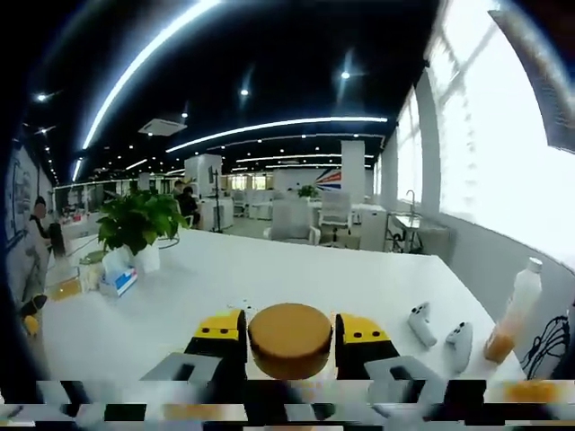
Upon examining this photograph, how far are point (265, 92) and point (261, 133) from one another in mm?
1680

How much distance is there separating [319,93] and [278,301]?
3.505 meters

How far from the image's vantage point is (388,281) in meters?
0.570

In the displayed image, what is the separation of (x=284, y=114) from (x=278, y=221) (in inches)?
100.67

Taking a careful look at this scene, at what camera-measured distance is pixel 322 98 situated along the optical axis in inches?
118.45

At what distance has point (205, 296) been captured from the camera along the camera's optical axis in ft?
1.540

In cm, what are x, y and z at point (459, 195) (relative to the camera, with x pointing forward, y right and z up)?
(111.9, 132.9, 21.6)

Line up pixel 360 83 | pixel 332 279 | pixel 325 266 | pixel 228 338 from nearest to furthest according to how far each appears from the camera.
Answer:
pixel 228 338 < pixel 332 279 < pixel 325 266 < pixel 360 83

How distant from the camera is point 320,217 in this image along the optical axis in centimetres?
291.0

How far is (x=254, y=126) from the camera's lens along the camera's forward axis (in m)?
3.887

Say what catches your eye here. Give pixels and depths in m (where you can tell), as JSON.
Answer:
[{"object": "tan lid", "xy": [290, 338], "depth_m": 0.080}, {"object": "bottle", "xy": [517, 310]}]

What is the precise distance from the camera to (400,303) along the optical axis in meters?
0.440

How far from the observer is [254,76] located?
2.333 meters

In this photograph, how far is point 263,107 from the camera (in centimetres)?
332.9

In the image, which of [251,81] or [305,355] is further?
[251,81]

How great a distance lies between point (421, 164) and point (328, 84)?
1.979 meters

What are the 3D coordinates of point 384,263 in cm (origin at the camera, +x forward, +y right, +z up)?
(72.3, 37.0, -17.5)
